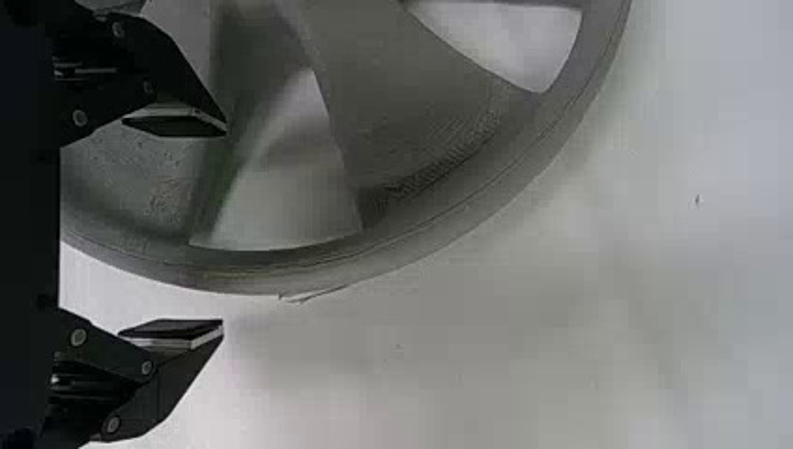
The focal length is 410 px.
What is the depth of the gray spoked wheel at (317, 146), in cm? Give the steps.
Real size ≈ 18.8 cm
Edges: (75, 146), (560, 146)
Size in the image = 560 - 75 = 485 px
Depth = focal length · real size / size in the image = 410 · 18.8 / 485 = 15.9 cm
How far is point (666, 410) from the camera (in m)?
0.166
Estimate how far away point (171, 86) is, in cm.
11.7
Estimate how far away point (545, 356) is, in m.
0.173
